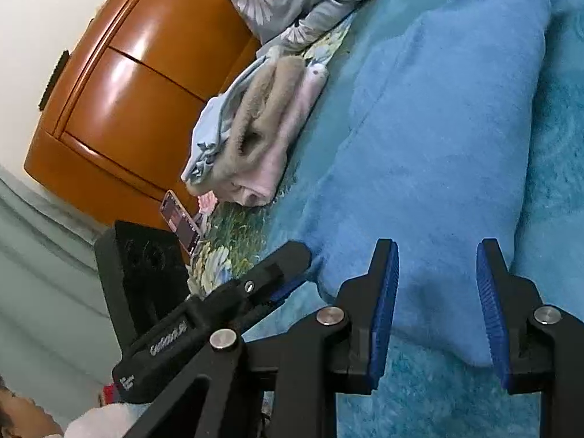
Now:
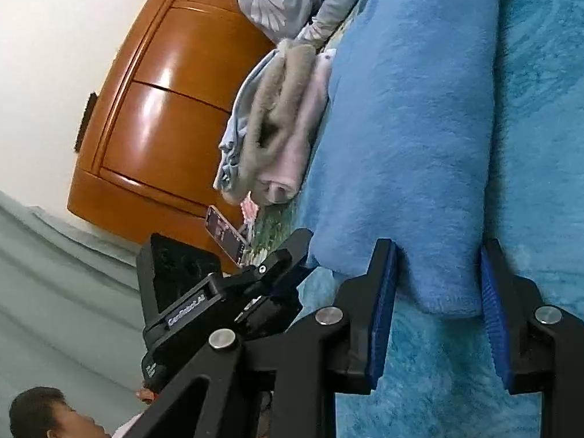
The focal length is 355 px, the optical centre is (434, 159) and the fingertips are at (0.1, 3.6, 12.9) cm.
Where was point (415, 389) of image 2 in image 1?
[414, 411]
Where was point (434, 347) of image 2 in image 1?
[436, 379]
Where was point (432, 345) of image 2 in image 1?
[433, 377]
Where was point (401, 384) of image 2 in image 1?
[400, 405]
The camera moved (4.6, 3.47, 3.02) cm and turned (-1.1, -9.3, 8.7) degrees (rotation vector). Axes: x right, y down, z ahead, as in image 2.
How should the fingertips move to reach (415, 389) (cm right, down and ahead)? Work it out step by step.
Same point in image 1: (414, 411)
Lens distortion: too large to triangulate
Depth ~ 13.4 cm
Right of the camera ~ -0.9 cm
Down from the camera ~ 10.3 cm
From the fingertips = (right, down, depth) - fingertips = (-0.9, 10.3, 13.4) - (0.1, 3.6, 12.9) = (-1.0, 6.7, 0.5) cm
Is that point where the fingertips would close? no
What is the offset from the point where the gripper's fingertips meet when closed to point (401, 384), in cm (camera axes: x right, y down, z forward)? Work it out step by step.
Same point in image 1: (400, 405)
Lens distortion: too large to triangulate
Depth ~ 14.4 cm
Right of the camera ~ -1.6 cm
Down from the camera ~ 10.7 cm
From the fingertips = (right, down, depth) - fingertips = (-1.6, 10.7, 14.4) - (0.1, 3.6, 12.9) = (-1.7, 7.1, 1.5) cm
Is that point where the fingertips would close? no
